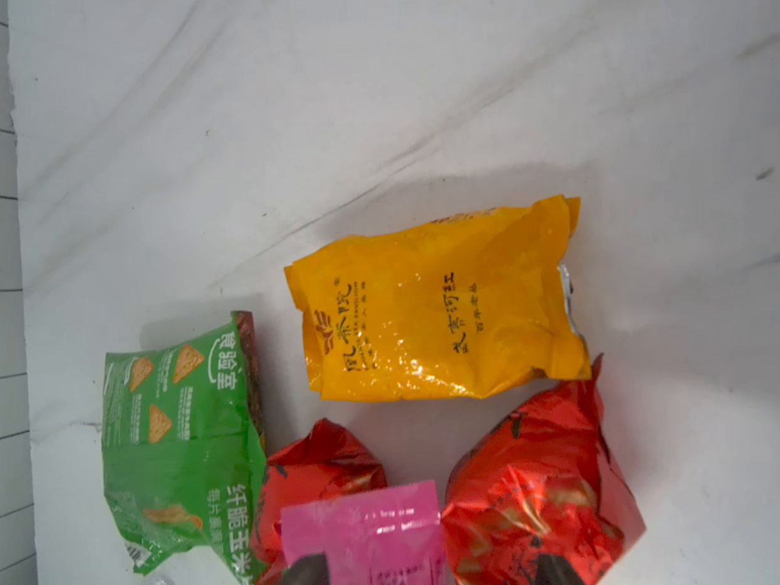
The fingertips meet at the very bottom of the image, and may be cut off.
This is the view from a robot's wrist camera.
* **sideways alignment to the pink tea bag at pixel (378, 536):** 1.7 centimeters left
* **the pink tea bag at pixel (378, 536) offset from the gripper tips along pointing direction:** 2.2 centimeters
